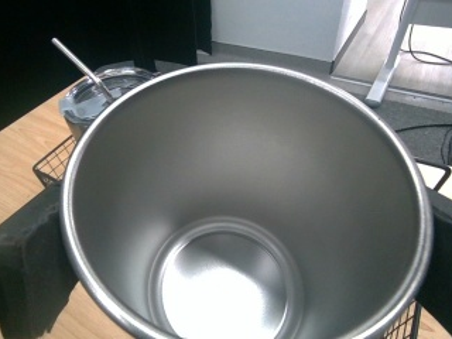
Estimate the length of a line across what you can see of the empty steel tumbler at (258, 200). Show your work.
Physical size ≈ 8.0 cm
Endpoints: (61, 200), (428, 200)
Apparent size = 428 - 61 = 367 px
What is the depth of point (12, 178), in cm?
44.9
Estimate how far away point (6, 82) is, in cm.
110.8
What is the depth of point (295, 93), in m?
0.091
